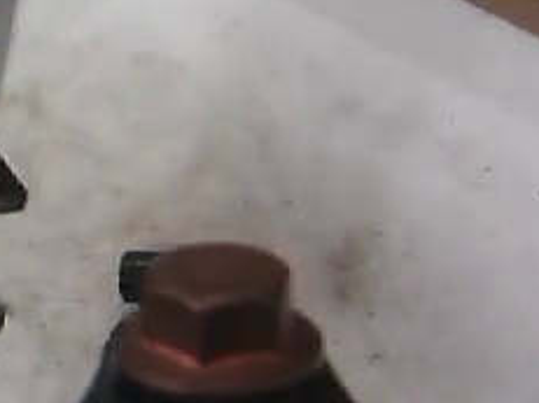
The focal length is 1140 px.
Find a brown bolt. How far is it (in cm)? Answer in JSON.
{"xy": [218, 327], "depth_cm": 10.1}
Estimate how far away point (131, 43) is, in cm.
43.4
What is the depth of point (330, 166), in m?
0.39
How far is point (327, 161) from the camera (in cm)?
39.2
